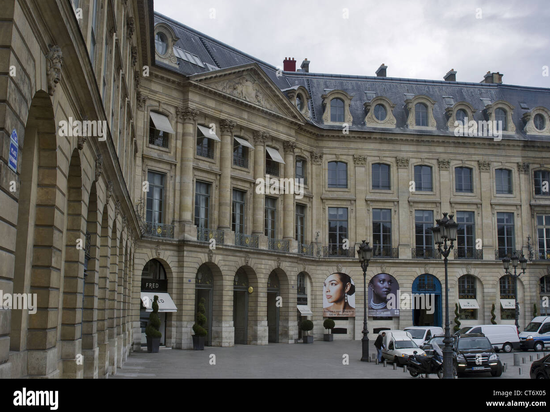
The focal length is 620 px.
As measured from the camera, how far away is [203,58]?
40.7 metres

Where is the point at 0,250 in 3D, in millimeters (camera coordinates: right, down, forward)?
(-3098, 506, 6999)

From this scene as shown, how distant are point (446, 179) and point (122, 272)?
32187mm

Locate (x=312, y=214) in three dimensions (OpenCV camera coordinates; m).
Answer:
(2.82, 0.63, 46.10)

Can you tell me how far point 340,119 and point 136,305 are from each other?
77.5 feet

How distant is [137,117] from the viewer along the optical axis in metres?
33.8

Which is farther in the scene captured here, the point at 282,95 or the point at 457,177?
the point at 457,177

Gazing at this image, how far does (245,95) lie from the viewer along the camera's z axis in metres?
39.8

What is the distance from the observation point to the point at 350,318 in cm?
4540

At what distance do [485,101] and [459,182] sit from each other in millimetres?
8831

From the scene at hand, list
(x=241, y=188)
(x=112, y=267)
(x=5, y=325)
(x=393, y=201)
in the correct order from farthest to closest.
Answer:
(x=393, y=201), (x=241, y=188), (x=112, y=267), (x=5, y=325)

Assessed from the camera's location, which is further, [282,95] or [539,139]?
[539,139]

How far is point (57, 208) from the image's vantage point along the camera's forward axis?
10.1m

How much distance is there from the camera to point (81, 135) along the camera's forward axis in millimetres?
11500

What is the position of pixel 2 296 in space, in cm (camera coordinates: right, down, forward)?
(-313, 105, 713)

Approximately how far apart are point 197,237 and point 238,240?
3196 millimetres

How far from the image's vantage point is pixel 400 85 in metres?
53.0

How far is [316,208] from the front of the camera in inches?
1827

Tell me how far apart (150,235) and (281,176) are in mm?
12164

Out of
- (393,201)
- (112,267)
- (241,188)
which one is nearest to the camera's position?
(112,267)

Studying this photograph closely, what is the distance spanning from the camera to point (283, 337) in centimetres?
4141

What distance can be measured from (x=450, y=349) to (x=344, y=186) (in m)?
30.2

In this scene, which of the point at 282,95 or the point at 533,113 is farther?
the point at 533,113
